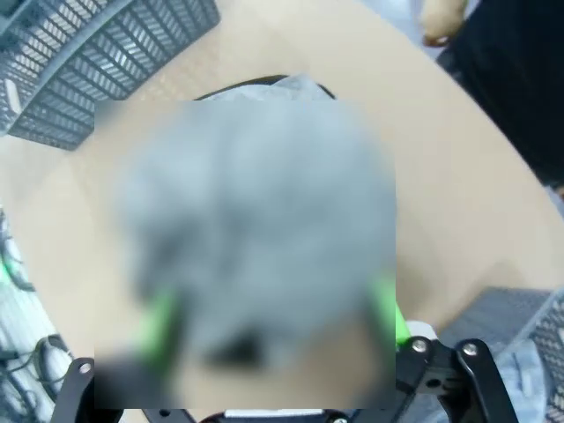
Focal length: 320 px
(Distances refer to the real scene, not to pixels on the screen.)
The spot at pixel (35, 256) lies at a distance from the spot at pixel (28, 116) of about 215 mm.
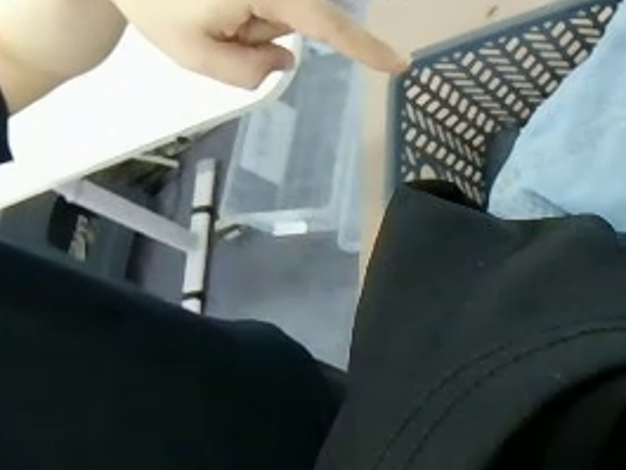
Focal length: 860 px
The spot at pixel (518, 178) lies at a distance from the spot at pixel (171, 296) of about 1846 mm.
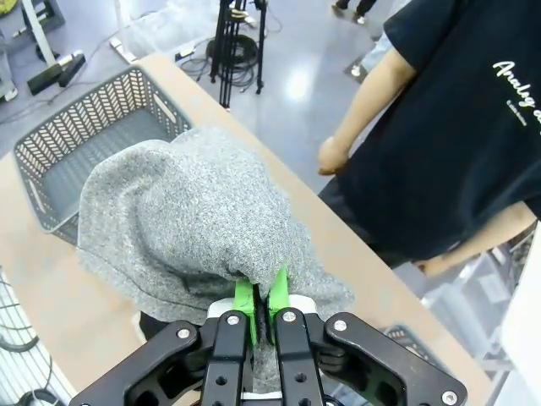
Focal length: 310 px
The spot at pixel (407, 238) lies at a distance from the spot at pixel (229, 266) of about 595 mm.
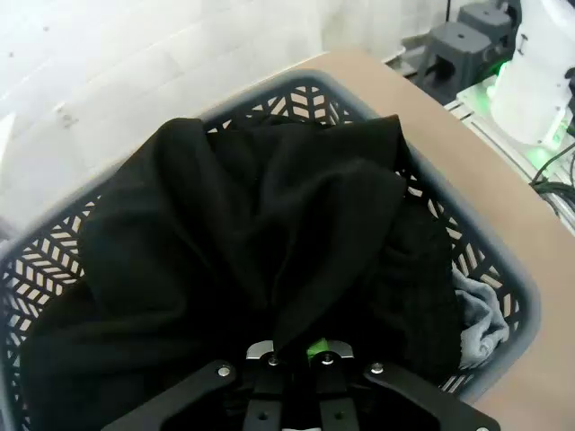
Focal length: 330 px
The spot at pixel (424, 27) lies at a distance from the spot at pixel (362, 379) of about 2228 mm.
